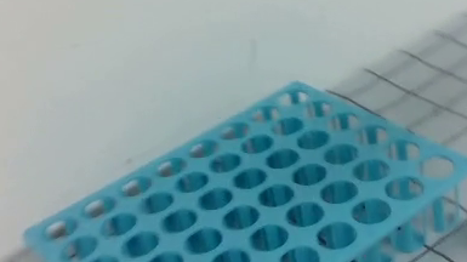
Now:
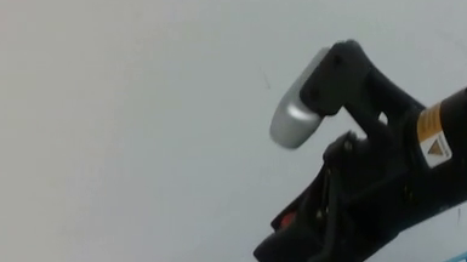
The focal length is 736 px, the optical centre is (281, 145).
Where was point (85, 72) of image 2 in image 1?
out of view
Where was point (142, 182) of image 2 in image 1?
out of view
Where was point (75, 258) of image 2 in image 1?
out of view
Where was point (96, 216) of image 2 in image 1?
out of view
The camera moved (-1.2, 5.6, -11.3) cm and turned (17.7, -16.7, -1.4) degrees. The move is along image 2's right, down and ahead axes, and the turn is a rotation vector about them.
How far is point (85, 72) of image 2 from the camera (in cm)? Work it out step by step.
In image 1: out of view, so can't triangulate
Depth by eye ≈ 59.6 cm
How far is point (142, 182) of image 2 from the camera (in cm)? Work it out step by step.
In image 1: out of view, so can't triangulate
Depth by eye ≈ 63.1 cm
